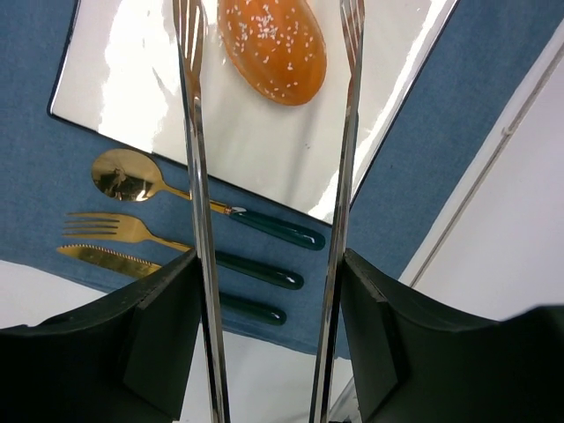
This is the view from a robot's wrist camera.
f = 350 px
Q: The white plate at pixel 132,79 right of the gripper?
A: no
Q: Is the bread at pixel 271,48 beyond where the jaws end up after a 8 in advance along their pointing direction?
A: no
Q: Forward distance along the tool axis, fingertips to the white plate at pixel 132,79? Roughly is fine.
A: 13 cm
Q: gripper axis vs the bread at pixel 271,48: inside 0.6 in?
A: no
